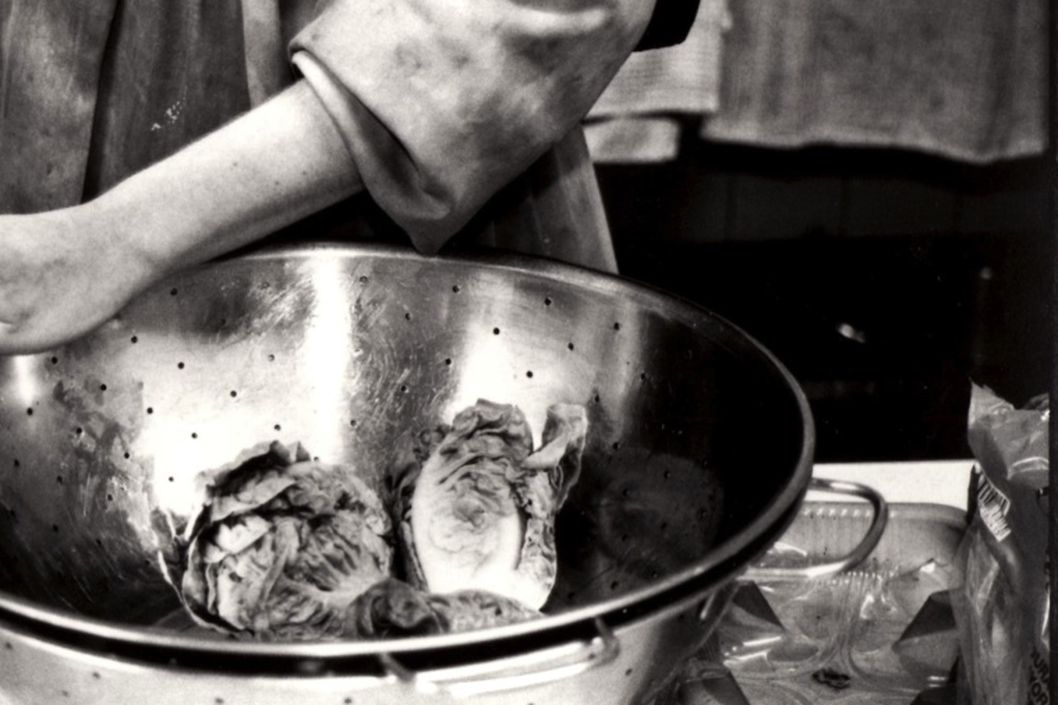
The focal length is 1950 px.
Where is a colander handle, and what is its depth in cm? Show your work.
Pixel: (510, 669)
Edge pixels: (391, 675), (619, 649)
Span in the image = √((619 − 391)² + (675 − 649)²) = 229 px
True span ≈ 9.5 cm
Depth = focal length × true span ÷ span in the image = 1950 × 9.5 ÷ 229 = 80.9 cm
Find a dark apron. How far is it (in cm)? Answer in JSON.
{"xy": [173, 27], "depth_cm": 126.7}
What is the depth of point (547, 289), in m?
1.123
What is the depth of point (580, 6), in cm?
102.8
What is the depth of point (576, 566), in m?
1.119
